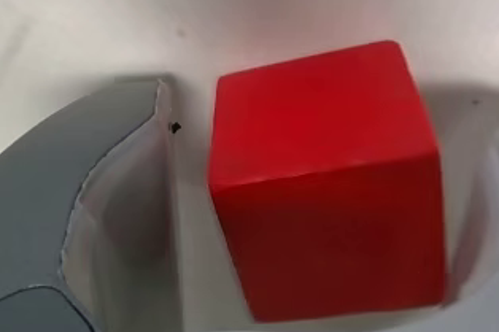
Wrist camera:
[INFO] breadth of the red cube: 0.038 meters.
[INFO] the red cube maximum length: 0.054 meters.
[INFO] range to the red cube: 0.105 meters.
